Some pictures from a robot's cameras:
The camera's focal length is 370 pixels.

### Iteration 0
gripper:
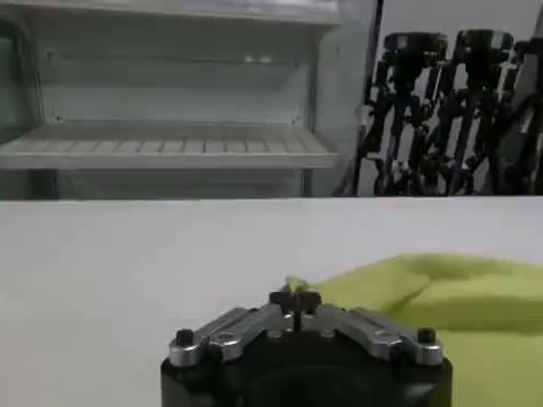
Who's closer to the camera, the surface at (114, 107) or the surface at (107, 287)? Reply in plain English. Between the surface at (107, 287) and the surface at (114, 107), the nearer to the camera turns out to be the surface at (107, 287).
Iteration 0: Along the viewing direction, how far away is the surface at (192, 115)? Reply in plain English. The range from the camera to the surface at (192, 115) is 49.7 inches.

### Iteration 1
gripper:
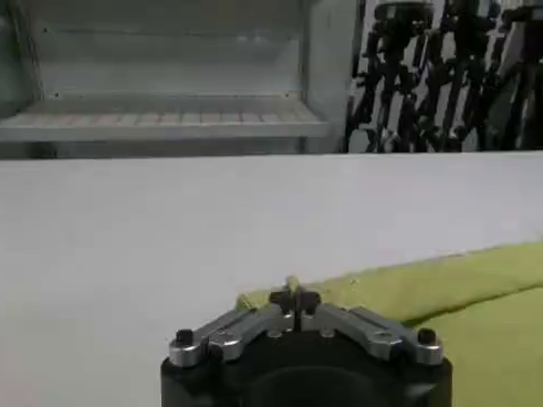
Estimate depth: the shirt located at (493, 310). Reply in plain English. The estimated depth of the shirt located at (493, 310) from the camera is 10.9 inches.
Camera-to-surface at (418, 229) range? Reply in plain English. Looking through the camera, the surface at (418, 229) is about 15.4 inches away.
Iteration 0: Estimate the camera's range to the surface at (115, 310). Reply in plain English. The z-distance from the camera to the surface at (115, 310) is 11.8 inches.
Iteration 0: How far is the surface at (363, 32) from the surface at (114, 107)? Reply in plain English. The distance separating the surface at (363, 32) and the surface at (114, 107) is roughly 32.4 inches.
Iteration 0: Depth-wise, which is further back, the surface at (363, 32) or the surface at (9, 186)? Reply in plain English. Comparing the surface at (363, 32) with the surface at (9, 186), the object at greater depth is the surface at (9, 186).
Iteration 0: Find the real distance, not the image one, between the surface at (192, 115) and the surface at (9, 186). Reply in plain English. The surface at (192, 115) and the surface at (9, 186) are 23.3 inches apart.
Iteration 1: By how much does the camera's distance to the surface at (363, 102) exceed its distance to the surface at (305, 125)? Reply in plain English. The extra depth of the surface at (363, 102) over the surface at (305, 125) is 11.0 inches.
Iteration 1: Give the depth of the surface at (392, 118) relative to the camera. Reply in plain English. The photo places the surface at (392, 118) at a depth of 45.4 inches.
